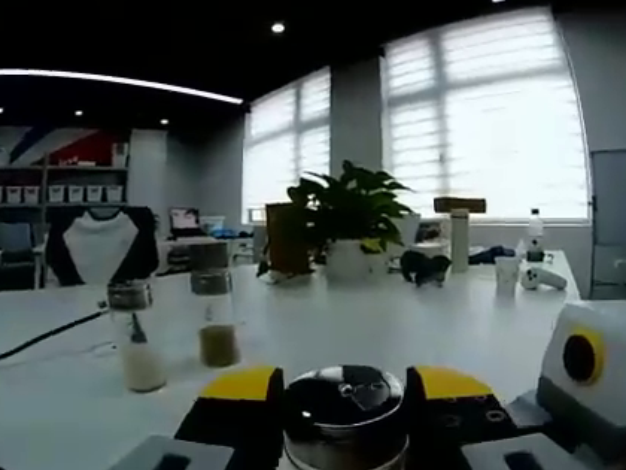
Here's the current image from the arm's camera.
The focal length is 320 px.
Comparing pixel column 190, row 230 with pixel column 579, row 182, the nearer to the camera is pixel column 579, row 182.
Of pixel column 106, row 309 and pixel column 507, row 58, the camera is closer to pixel column 106, row 309.
Ranking pixel column 197, row 181 and pixel column 270, row 157 by depth, the farther comes out as pixel column 197, row 181.
Looking through the camera, pixel column 485, row 20 is about 6.2 ft away.
Measured point to point, pixel column 579, row 182 and pixel column 270, row 157 are 11.2 ft apart.
distance from pixel column 485, row 20 to pixel column 507, row 58 is roughly 1.5 ft
From pixel column 197, row 181 to pixel column 106, row 309 it is 17.2 ft.
